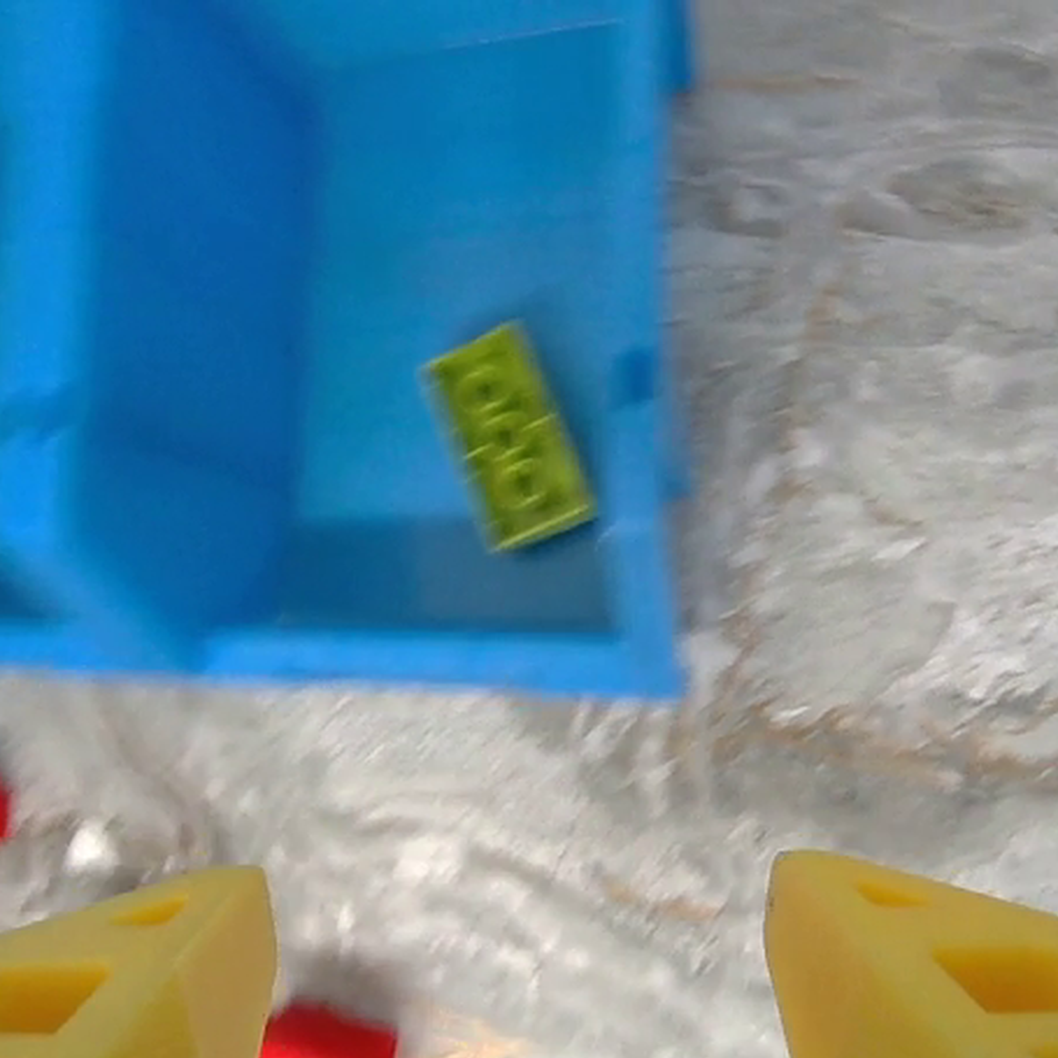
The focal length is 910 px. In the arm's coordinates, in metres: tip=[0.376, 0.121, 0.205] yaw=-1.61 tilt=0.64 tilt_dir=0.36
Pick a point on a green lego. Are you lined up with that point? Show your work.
Green lego: at (522, 466)
Spot straight below the gripper: (692, 754)
Offset right in the image ≈ -0.043 m
Offset up in the image ≈ 0.087 m
Image right, in the arm's axes = (cos(yaw), sin(yaw)) = (cos(-1.61), sin(-1.61)) = (-0.039, -0.999)
Image up, in the arm's axes = (-sin(yaw), cos(yaw)) = (0.999, -0.039)
Move = offset right × image right + offset up × image up = -0.043 × (-0.039, -0.999) + 0.087 × (0.999, -0.039) = (0.089, 0.040) m
Goal = tip + move = (0.376, 0.121) + (0.089, 0.040) = (0.465, 0.161) m
Distance to move = √(0.089² + 0.040²) = 0.098 m
Lined up (within 0.02 m)? 0.098 ≥ 0.02, so no
